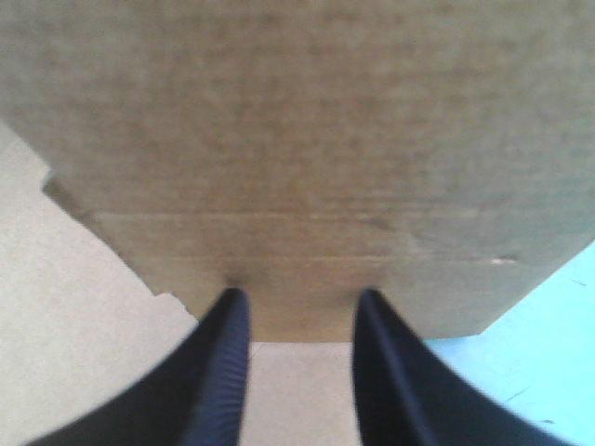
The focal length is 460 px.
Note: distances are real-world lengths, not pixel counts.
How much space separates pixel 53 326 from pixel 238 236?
0.149 m

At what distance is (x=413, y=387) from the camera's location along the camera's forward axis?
0.247ft

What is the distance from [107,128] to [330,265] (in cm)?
6.1

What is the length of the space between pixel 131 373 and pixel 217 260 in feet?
0.379

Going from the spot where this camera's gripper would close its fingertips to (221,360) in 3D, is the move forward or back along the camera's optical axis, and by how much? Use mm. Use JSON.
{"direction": "back", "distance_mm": 37}

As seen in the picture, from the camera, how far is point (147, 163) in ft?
0.235

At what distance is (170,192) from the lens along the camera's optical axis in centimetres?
7.9

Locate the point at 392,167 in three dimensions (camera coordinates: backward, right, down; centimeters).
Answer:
(-7.3, 1.5, -0.5)

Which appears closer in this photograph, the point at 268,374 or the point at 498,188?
the point at 498,188

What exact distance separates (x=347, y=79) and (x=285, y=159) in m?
0.021

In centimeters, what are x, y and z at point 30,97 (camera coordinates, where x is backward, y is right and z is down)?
(-6.0, -3.5, -1.4)

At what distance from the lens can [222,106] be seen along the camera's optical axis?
61mm

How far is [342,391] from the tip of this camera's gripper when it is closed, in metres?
0.072

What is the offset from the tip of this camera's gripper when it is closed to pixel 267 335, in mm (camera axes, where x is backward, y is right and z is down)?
(-53, -12, 19)

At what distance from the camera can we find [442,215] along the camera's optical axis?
0.086 metres

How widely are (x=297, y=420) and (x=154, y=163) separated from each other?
140 millimetres

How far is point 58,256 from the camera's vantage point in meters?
0.214

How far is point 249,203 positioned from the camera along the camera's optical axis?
0.086 m

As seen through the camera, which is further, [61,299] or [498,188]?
[61,299]

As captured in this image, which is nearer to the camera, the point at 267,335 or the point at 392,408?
the point at 392,408

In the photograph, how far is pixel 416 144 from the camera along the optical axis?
68mm

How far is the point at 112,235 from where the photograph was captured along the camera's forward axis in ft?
0.309

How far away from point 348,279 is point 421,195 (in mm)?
44

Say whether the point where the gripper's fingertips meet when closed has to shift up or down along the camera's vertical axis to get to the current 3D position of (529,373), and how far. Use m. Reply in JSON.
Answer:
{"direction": "down", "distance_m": 0.033}

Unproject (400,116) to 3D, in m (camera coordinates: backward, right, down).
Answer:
(-0.063, 0.014, -0.012)
